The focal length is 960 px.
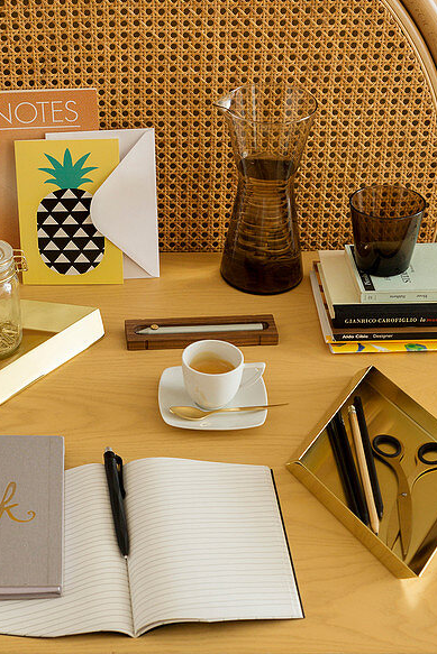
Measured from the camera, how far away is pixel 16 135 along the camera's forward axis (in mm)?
1197

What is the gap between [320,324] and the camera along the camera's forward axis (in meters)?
1.16

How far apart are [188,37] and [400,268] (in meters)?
0.38

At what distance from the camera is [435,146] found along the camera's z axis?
126 centimetres

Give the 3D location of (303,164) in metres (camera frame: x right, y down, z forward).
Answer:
(0.11, -0.21, 1.27)

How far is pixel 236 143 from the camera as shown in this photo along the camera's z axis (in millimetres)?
1163

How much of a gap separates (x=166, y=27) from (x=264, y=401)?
49 centimetres

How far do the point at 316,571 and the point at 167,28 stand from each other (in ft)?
2.26

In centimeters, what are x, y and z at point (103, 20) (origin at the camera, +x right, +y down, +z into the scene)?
(-14, -37, 118)

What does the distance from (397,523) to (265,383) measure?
0.23 m

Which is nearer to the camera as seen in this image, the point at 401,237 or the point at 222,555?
the point at 222,555

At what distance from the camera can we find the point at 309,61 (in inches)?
47.7

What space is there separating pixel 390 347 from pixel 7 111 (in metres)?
0.55

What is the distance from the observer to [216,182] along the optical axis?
1.27 m

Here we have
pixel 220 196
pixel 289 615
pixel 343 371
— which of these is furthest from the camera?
pixel 220 196

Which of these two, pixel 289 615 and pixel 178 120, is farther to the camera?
pixel 178 120

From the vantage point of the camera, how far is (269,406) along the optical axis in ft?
3.34

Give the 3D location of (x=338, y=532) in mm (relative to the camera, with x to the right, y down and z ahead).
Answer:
(110, 188, 880)

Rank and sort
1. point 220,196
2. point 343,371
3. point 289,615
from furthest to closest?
point 220,196
point 343,371
point 289,615

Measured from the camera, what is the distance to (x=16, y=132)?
1.20 m

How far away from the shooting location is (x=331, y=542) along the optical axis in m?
0.87

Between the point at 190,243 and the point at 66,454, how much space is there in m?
0.45
